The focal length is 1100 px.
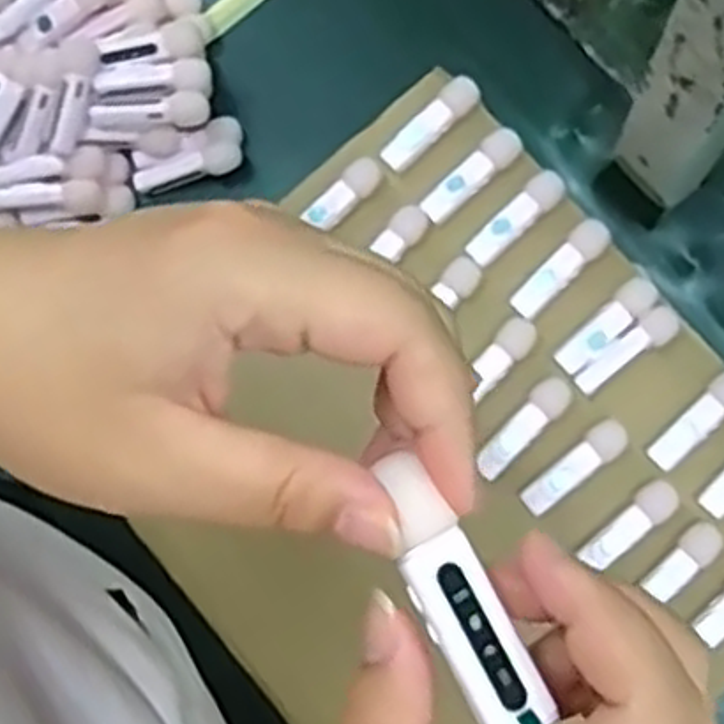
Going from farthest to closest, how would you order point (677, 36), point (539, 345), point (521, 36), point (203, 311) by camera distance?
point (521, 36) > point (539, 345) > point (677, 36) > point (203, 311)

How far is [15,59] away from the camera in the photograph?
2.088 feet

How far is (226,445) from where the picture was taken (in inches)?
8.93

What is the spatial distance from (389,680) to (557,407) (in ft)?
1.17

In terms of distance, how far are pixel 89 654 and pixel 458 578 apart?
17.5 centimetres

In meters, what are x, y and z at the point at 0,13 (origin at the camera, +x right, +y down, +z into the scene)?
(-0.209, -0.203, 0.637)

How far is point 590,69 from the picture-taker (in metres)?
0.64

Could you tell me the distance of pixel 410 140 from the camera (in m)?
0.60

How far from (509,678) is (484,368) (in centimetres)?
35.3

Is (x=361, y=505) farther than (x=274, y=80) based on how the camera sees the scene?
No

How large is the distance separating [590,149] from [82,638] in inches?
15.43

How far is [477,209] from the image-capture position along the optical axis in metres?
0.59

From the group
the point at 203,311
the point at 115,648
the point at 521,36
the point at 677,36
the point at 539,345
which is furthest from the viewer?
the point at 521,36

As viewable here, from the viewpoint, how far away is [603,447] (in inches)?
22.40

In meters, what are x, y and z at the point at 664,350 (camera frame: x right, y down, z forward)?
(0.160, -0.006, 0.571)

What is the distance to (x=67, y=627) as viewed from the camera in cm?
35.9

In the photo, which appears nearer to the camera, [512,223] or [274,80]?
[512,223]

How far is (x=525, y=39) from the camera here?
25.49 inches

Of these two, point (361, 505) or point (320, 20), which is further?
point (320, 20)

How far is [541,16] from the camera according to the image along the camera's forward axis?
2.108 ft

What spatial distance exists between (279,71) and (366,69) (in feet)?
0.17

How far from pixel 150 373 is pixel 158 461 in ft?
0.06

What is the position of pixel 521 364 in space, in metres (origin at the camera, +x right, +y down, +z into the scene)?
(0.085, 0.001, 0.580)
